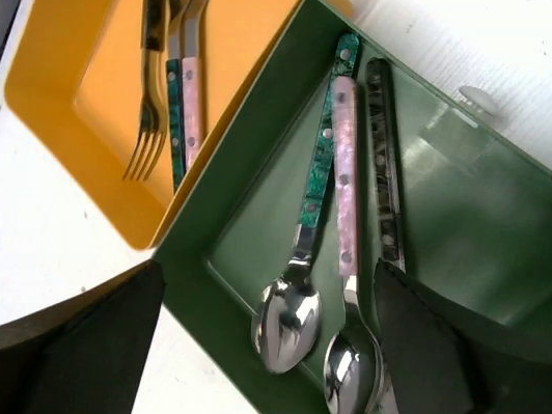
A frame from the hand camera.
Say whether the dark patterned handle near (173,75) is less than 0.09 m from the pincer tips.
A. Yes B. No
B
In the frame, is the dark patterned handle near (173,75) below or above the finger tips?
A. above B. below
A
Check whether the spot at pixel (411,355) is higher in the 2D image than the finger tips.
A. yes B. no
B
